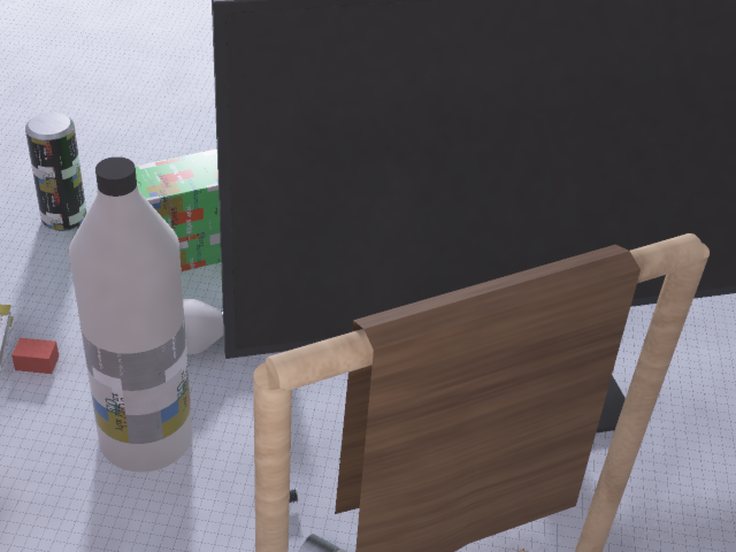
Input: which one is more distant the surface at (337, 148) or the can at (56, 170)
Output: the can at (56, 170)
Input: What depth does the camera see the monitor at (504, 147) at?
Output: about 87.8 centimeters
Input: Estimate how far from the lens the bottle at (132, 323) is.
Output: about 84.5 centimeters
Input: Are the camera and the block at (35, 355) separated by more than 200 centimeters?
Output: no
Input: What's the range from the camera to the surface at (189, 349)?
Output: about 105.6 centimeters
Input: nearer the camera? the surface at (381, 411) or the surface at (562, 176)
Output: the surface at (381, 411)
